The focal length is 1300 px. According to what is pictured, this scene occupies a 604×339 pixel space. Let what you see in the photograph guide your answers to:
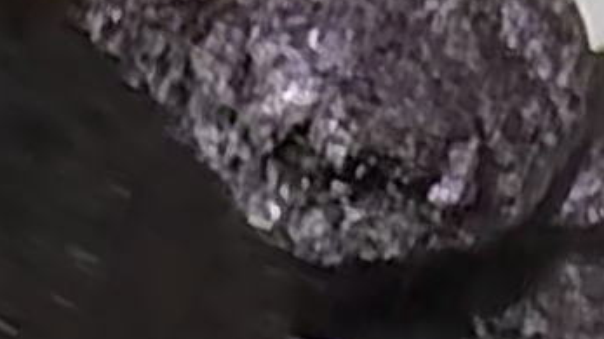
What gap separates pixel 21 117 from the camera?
30.7 cm

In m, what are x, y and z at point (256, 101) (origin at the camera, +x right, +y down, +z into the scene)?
(-0.021, -0.032, 0.621)

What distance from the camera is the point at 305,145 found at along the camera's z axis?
1.966 ft

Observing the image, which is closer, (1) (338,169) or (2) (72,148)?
(2) (72,148)

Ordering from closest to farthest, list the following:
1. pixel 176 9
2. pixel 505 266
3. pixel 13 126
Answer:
pixel 13 126 < pixel 505 266 < pixel 176 9

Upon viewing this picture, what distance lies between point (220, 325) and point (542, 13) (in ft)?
1.105

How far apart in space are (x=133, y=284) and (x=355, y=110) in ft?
0.949

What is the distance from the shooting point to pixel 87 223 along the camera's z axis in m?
0.316

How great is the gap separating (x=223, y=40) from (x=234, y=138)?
0.195ft

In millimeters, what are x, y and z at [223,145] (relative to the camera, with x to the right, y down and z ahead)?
(-37, -11, 620)

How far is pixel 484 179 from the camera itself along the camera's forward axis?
57.9 centimetres

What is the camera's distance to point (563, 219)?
57.8cm

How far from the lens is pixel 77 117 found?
323 mm

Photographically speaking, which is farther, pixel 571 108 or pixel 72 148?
pixel 571 108

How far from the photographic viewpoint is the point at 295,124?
1.986ft

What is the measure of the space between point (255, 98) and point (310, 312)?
118mm

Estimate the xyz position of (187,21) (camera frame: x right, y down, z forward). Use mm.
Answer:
(-59, -76, 677)

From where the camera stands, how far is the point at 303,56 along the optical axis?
620 millimetres

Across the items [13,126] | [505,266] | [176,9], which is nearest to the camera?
[13,126]

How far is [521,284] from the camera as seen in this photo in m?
0.576

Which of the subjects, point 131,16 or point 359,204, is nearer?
point 359,204

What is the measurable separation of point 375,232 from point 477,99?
8.4 cm

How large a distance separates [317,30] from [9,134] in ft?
1.112
